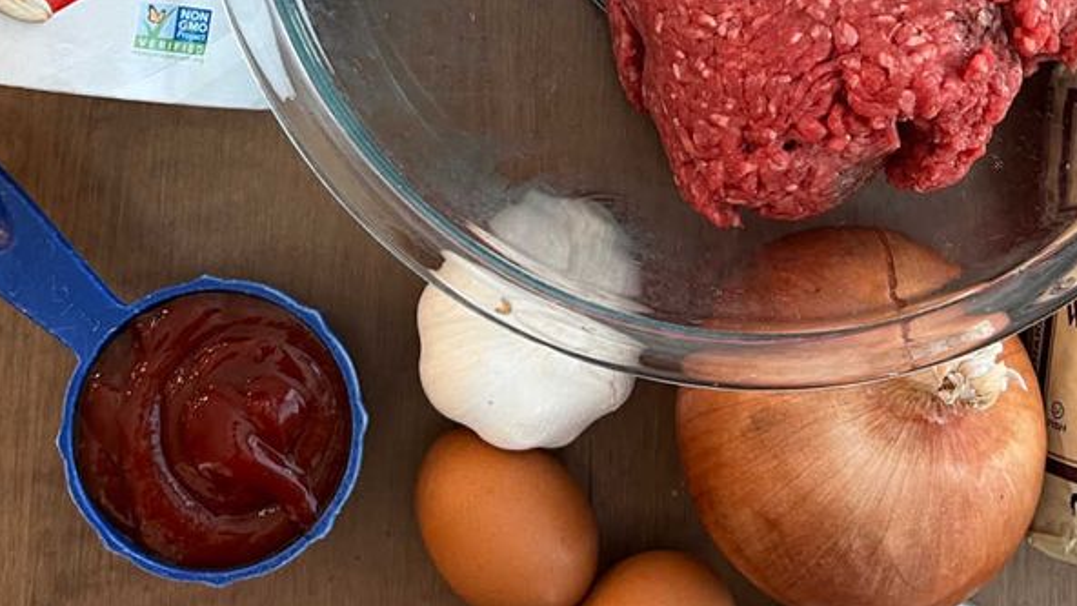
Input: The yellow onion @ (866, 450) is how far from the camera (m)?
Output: around 0.478 m
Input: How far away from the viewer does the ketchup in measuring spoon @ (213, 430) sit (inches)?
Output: around 19.3 in
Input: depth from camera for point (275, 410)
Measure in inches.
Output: around 19.4 in
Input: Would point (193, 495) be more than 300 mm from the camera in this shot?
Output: yes
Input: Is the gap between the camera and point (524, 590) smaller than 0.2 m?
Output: no
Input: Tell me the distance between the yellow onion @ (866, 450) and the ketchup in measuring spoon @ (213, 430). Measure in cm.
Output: around 15.6 cm
